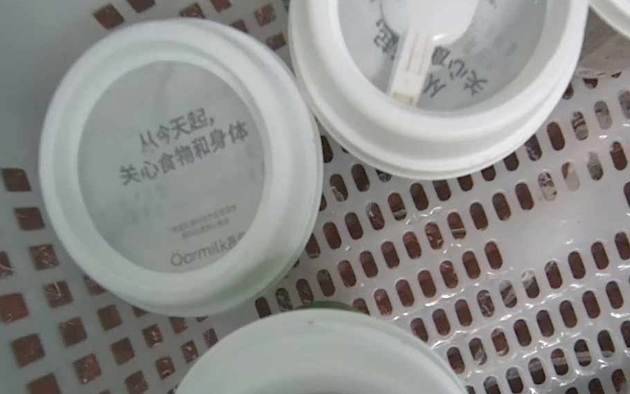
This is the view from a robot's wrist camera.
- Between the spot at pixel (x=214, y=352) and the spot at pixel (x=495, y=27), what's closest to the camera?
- The spot at pixel (x=214, y=352) is nearer the lens.
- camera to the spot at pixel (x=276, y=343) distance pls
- It's about 8.7 centimetres away.
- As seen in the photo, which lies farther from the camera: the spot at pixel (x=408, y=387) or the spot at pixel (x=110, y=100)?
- The spot at pixel (x=110, y=100), I'd say.
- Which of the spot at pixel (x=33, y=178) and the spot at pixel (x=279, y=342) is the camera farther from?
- The spot at pixel (x=33, y=178) is farther.
